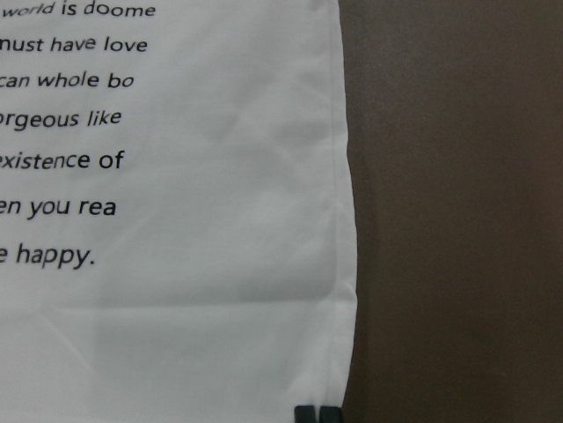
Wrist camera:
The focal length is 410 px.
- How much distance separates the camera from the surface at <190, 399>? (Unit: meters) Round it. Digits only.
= 0.16
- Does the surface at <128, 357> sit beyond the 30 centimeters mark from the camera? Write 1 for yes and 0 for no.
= 0
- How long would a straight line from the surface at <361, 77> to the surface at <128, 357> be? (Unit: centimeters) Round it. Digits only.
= 17
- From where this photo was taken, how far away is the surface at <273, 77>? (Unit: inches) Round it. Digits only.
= 8
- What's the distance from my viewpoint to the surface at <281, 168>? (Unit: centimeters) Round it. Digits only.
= 19
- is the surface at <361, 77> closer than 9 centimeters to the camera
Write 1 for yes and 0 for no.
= 0
